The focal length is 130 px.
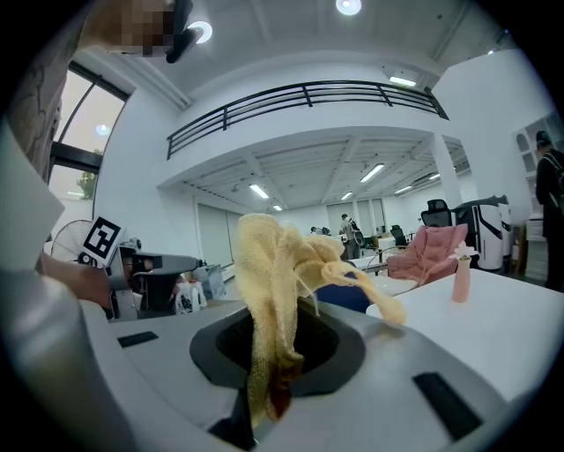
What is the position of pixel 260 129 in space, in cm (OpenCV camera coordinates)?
(-33.1, -146.0, 168.9)

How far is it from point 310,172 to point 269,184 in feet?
4.034

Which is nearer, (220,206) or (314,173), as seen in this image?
(314,173)

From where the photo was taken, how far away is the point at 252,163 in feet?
7.957

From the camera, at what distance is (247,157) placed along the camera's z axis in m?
2.194

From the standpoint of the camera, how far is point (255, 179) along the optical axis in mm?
3418

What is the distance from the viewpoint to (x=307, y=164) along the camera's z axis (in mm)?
3038

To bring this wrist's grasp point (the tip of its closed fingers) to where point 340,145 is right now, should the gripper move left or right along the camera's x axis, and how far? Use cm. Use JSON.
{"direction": "right", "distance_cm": 118.6}

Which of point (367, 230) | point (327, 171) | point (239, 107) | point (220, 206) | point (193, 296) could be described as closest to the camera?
point (193, 296)

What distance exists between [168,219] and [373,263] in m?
3.794

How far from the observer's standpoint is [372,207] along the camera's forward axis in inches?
214.61

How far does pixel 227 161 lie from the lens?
7.747ft

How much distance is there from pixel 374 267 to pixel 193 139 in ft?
12.414

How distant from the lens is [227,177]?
2.992m

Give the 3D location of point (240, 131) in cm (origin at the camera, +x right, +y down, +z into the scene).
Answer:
(-66.2, -148.5, 174.3)

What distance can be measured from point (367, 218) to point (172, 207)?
23.526 ft

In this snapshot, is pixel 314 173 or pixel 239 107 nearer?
pixel 239 107

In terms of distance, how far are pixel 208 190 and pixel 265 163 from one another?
1956 millimetres

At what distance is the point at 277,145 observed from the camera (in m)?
1.826

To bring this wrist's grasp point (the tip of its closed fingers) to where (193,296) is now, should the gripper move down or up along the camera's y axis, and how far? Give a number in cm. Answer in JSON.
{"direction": "down", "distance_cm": 91.8}

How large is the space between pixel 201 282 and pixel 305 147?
3637mm

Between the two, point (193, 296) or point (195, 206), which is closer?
point (193, 296)

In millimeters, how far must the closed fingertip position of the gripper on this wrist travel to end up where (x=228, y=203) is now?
5150

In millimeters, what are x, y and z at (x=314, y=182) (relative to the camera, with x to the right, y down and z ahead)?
(1067, -1529, 4279)

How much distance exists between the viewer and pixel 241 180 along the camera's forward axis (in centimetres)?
331.9

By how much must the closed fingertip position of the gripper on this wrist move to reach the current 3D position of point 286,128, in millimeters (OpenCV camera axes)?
(66, -1462, 1518)

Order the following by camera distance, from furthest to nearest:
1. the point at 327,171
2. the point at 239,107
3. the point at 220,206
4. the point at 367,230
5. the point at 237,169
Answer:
the point at 367,230 > the point at 220,206 > the point at 327,171 > the point at 237,169 > the point at 239,107
